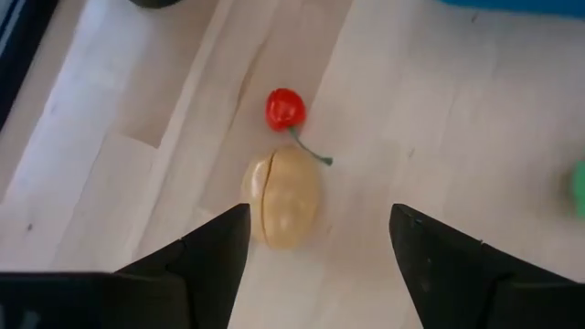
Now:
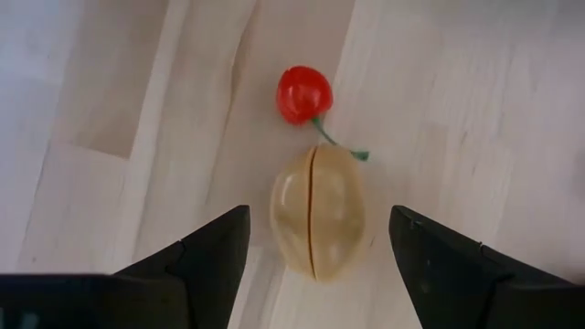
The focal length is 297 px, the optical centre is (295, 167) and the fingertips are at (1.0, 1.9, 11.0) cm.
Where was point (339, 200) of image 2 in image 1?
[290, 185]
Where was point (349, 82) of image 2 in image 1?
[326, 101]
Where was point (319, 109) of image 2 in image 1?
[294, 120]
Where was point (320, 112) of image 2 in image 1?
[295, 123]
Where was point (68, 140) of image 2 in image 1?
[119, 130]
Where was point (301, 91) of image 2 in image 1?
[280, 106]
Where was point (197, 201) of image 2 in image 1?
[200, 185]
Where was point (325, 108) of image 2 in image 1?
[300, 120]
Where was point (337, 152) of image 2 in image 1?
[298, 151]
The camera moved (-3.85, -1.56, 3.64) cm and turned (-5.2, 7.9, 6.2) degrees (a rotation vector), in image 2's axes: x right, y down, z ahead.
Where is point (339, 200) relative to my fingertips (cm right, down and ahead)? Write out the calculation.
Match in image 1: (290, 185)
Lens distortion: small
Without the rotation = (290, 185) rotated by (5.2, -7.9, -6.2) degrees = (249, 161)
Disparity in x = 249 - 339 = -90 px
Pixels from centre = 249 - 295 = -46 px
Depth = (focal length * move right - pixels from centre * move ahead) / disparity = (297 * (-3.85) - (-46) * 3.64) / (-90) = (-1143.45 - (-167.44)) / (-90) = -976.01 / (-90) = 10.8 cm
Right of the camera = (x - centre x) * depth / focal length = (339 - 295) * 10.8 / 297 = 1.6 cm
Down from the camera = (y - centre y) * depth / focal length = (200 - 167) * 10.8 / 297 = 1.2 cm
From the fingertips = (right, down, depth) - fingertips = (1.6, 1.2, 10.8) - (1.0, 1.9, 11.0) = (0.6, -0.7, -0.2) cm
Is that point where the fingertips would close? yes
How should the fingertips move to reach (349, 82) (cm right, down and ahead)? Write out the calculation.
Match in image 1: (326, 101)
Lens distortion: small
Without the rotation = (326, 101) rotated by (5.2, -7.9, -6.2) degrees = (276, 72)
Disparity in x = 276 - 349 = -73 px
Pixels from centre = 276 - 295 = -19 px
Depth = (focal length * move right - pixels from centre * move ahead) / disparity = (297 * (-3.85) - (-19) * 3.64) / (-73) = (-1143.45 - (-69.16)) / (-73) = -1074.29 / (-73) = 14.7 cm
Right of the camera = (x - centre x) * depth / focal length = (349 - 295) * 14.7 / 297 = 2.7 cm
Down from the camera = (y - centre y) * depth / focal length = (82 - 167) * 14.7 / 297 = -4.2 cm
From the fingertips = (right, down, depth) - fingertips = (2.7, -4.2, 14.7) - (1.0, 1.9, 11.0) = (1.7, -6.1, 3.7) cm
Is that point where the fingertips would close? no
